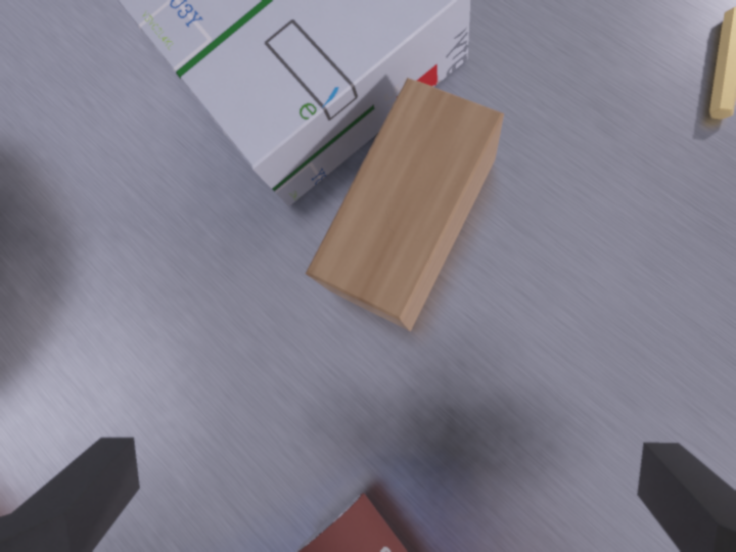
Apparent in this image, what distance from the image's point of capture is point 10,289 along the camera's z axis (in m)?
0.248

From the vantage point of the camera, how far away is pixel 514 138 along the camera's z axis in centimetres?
22.3

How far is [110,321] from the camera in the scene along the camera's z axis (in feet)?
0.776

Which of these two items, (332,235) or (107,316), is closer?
(332,235)

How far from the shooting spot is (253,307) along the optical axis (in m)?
0.227

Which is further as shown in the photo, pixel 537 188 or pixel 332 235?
pixel 537 188

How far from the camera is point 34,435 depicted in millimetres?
232

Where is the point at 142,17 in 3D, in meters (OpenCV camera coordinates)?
(-0.092, -0.105, 0.211)

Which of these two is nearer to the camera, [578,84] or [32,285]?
[578,84]

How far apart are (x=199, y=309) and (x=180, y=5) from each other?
126 millimetres

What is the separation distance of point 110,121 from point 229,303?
0.376 ft

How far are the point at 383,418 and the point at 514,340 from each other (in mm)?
61

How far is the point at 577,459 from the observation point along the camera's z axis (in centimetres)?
19.5

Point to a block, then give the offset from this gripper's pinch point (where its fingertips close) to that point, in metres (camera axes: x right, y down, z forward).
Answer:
[408, 202], offset (0.011, -0.066, 0.072)

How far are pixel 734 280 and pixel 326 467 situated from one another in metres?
0.175

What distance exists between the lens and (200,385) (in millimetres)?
224

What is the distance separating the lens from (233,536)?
0.210 meters

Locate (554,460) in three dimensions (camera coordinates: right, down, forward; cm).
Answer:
(7.1, 7.0, 19.6)
